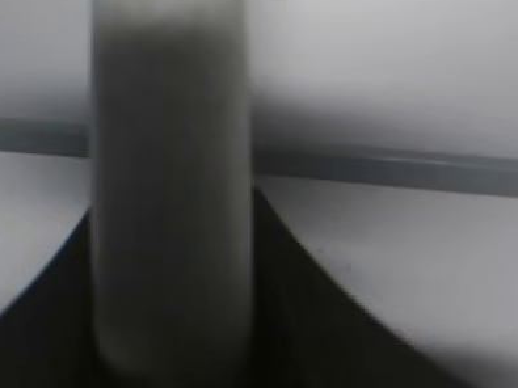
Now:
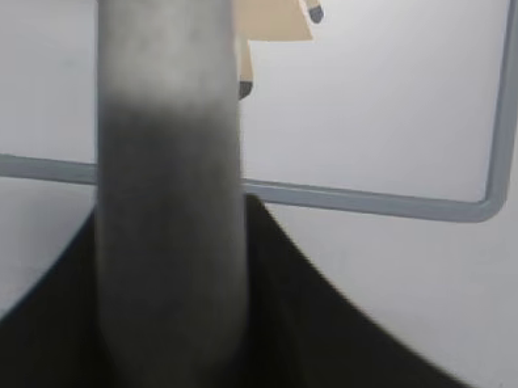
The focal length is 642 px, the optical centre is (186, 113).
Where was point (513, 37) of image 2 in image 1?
out of view
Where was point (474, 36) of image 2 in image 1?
out of view
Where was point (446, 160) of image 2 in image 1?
out of view
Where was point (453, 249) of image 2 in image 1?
out of view
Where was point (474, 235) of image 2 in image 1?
out of view
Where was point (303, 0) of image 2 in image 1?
out of view
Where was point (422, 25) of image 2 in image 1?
out of view
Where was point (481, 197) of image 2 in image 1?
out of view
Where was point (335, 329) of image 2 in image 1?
on the gripper
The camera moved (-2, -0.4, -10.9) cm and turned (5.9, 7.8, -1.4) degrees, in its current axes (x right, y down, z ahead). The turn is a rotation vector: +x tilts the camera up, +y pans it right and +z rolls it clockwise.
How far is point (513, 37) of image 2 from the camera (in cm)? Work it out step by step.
Match in image 1: out of view, so can't triangulate
Depth by eye ≈ 23.5 cm
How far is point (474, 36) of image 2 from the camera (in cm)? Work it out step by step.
Match in image 1: out of view, so can't triangulate
Depth by eye ≈ 23.6 cm
